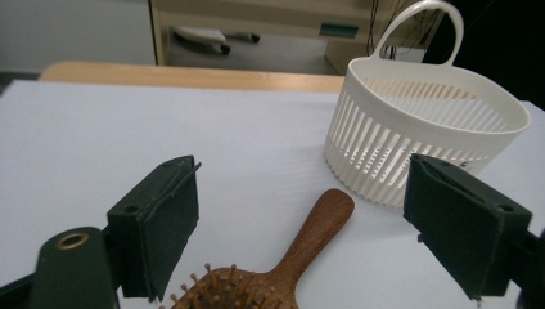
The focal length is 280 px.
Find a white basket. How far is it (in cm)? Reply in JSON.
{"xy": [429, 110], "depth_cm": 31.4}
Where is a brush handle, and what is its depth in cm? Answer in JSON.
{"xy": [329, 214], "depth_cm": 22.4}
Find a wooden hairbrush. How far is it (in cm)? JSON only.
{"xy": [232, 287], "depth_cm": 16.2}
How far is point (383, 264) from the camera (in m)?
0.220
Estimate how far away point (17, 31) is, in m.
1.087
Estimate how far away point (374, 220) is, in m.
0.251
